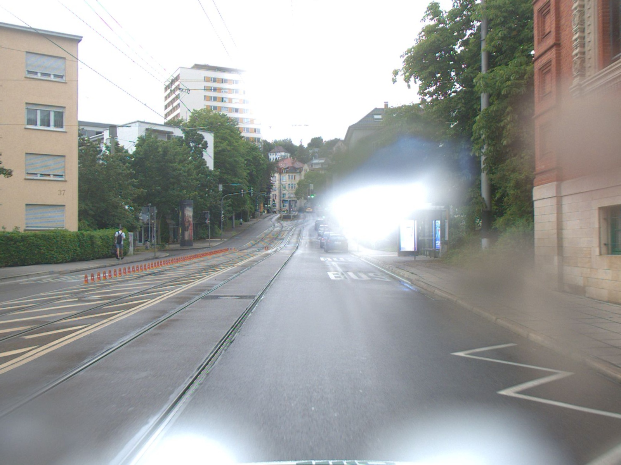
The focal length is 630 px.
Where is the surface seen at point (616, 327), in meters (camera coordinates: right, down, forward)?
(4.73, 1.40, 9.70)

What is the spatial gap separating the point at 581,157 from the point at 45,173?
30.7 meters

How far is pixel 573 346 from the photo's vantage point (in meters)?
8.37

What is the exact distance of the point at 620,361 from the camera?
23.9 feet

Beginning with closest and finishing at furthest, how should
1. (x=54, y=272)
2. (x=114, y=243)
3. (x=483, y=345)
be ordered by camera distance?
(x=483, y=345)
(x=54, y=272)
(x=114, y=243)

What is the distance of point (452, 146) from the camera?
2770cm

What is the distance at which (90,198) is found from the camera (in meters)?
44.5

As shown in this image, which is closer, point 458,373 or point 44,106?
point 458,373

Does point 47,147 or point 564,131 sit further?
point 47,147

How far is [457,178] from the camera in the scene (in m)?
26.5

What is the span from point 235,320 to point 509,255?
11.3 m

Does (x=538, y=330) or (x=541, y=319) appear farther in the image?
(x=541, y=319)

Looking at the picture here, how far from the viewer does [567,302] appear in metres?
13.1

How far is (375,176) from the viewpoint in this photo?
77588mm

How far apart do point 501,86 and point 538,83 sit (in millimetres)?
6303

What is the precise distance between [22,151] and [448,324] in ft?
103

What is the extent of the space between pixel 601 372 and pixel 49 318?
369 inches

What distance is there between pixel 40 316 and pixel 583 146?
12.1 m

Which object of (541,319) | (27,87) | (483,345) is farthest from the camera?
(27,87)

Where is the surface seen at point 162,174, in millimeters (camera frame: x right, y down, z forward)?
(-13792, -5117, 58181)

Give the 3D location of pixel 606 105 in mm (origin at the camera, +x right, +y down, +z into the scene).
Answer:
(6231, -2537, 13130)

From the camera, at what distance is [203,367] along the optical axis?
7.08 metres

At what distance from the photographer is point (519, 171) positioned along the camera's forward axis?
860 inches
